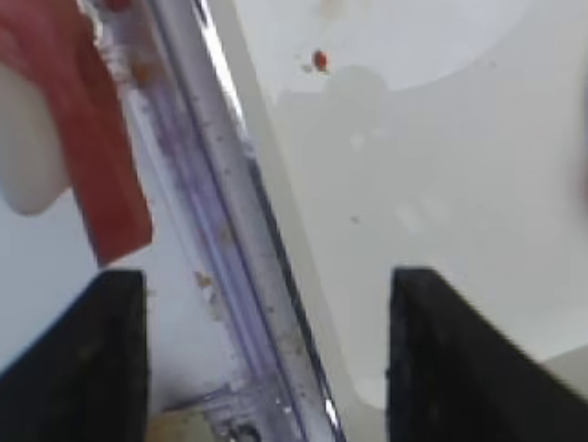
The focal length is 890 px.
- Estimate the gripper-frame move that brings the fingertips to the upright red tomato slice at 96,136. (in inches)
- left by 1.2 in, up by 0.3 in, forward by 2.0 in
